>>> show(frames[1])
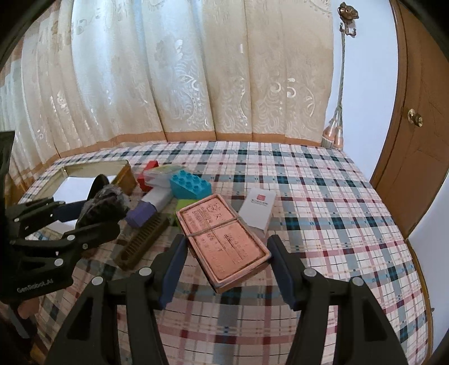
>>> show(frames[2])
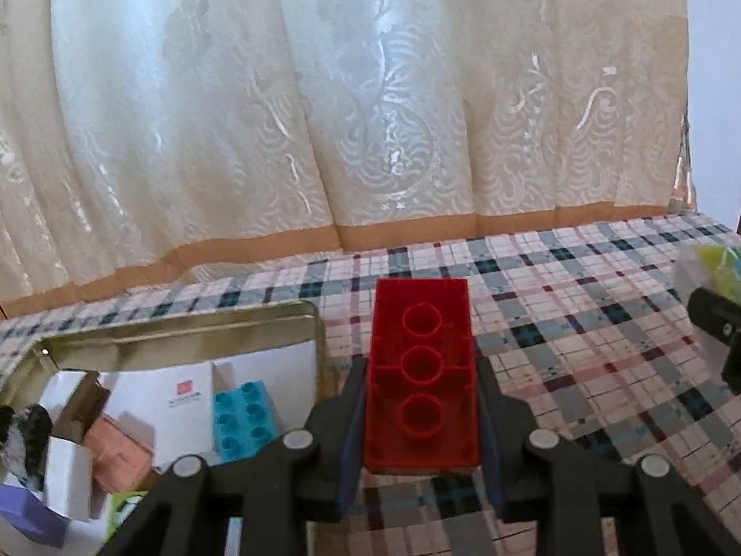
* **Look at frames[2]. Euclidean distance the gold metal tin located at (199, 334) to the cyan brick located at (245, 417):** 11 centimetres
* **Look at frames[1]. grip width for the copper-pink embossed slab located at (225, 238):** 4 centimetres
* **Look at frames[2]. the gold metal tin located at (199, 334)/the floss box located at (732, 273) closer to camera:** the floss box
